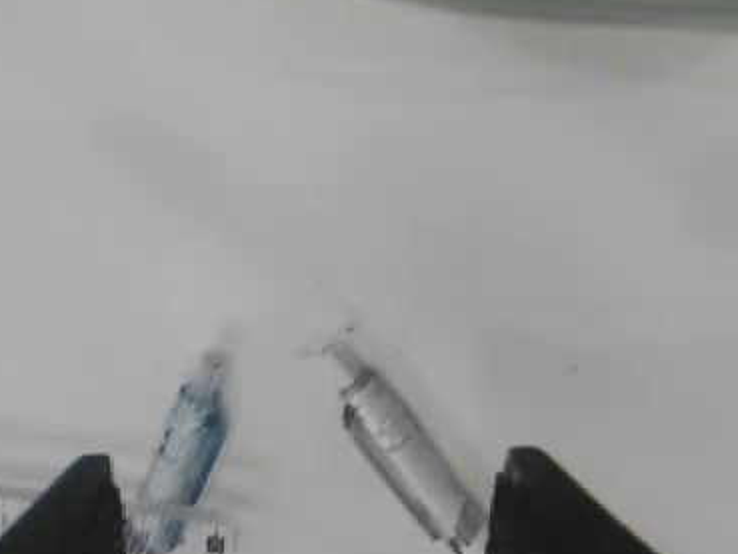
Operator: depth from camera for the surface at <195, 407>
[millimetres]
Robot: 256
Operator: The surface at <443, 35> and the surface at <657, 225>: distance? [millimetres]
Robot: 67
Operator: Estimate the camera's range to the surface at <315, 215>. [millimetres]
Robot: 245
Operator: Determine the distance from the surface at <611, 431> to the surface at <123, 241>. [millimetres]
Robot: 133
Operator: I need the actual distance from the surface at <75, 227> to the surface at <315, 215>, not the on-screen one. [millimetres]
Robot: 64
Operator: In this photo, does the surface at <611, 431> lie less than 400 mm from the point the shot was taken from?
Robot: yep
Operator: Please tell me the depth of the surface at <657, 225> as seen from the camera. [millimetres]
Robot: 235
